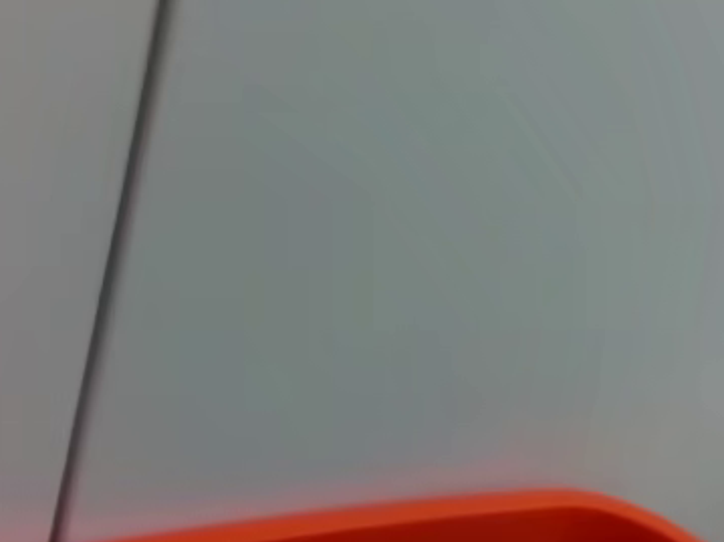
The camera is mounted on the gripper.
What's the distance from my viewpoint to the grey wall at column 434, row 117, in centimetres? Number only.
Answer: 30.9
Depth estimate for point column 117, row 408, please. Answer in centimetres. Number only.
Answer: 30.1
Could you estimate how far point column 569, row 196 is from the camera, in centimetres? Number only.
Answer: 35.2
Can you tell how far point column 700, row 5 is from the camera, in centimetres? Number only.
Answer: 34.6
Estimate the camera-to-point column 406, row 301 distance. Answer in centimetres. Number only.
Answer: 33.6
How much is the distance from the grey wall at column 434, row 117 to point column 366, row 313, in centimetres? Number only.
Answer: 5.6
